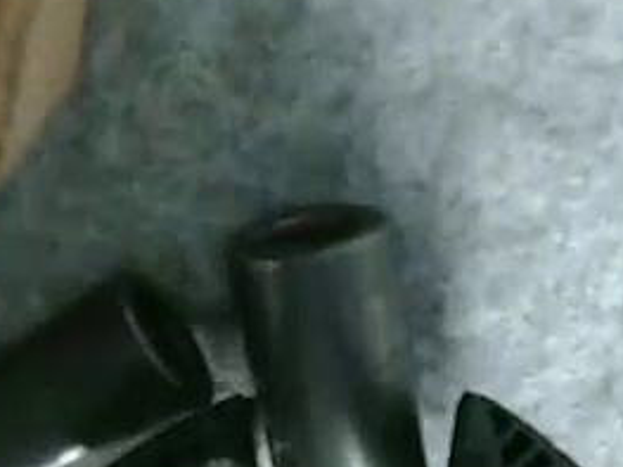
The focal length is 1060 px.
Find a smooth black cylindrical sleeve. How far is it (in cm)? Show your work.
Pixel: (313, 271)
Opposite edges: (258, 388), (410, 363)
Span in pixels = √((410 - 258)² + (388 - 363)²) = 154 px
Real span ≈ 1.6 cm
Depth = focal length · real span / span in pixels = 1060 · 1.6 / 154 = 11.0 cm
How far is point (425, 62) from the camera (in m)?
0.118
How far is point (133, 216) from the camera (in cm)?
12.0
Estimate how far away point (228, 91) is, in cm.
11.7
